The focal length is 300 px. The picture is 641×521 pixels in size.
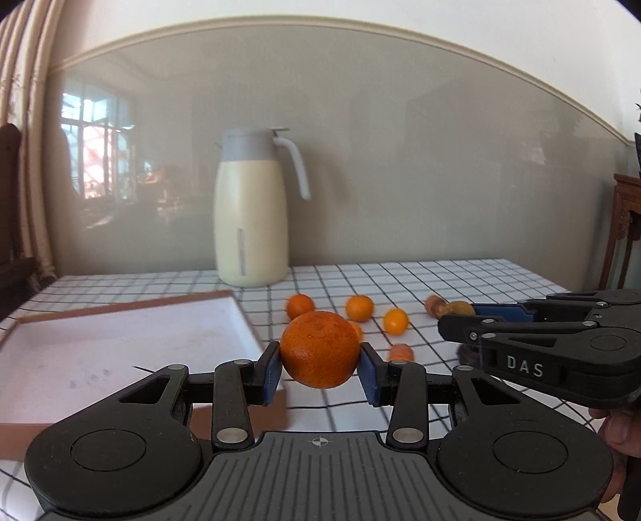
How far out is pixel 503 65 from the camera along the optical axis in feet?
1.88

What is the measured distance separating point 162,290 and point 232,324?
0.698ft

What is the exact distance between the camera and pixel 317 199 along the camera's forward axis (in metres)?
0.63

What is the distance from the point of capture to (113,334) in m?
0.32

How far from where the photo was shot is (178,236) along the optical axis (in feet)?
1.99

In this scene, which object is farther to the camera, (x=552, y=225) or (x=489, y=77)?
(x=552, y=225)

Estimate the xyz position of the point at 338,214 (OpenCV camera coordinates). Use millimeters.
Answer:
(41, -137, 647)

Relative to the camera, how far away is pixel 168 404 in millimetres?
70

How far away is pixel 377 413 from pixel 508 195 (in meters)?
0.74

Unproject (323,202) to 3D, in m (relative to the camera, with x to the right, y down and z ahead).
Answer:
(0.007, -0.160, 0.634)

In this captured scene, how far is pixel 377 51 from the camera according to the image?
21.13 inches

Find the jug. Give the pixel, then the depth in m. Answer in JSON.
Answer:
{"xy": [251, 209], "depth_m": 0.476}

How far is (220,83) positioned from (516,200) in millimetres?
820

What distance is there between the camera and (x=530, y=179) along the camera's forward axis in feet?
2.28

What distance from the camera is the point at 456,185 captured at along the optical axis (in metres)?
0.67

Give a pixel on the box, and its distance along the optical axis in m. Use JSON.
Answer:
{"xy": [120, 353], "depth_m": 0.299}

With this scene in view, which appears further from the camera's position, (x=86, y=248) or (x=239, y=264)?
(x=86, y=248)

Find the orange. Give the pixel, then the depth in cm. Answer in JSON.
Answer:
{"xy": [321, 350], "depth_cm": 12.8}

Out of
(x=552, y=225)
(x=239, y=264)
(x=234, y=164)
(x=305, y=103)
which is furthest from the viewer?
(x=552, y=225)

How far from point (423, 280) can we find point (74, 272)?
83.2 centimetres
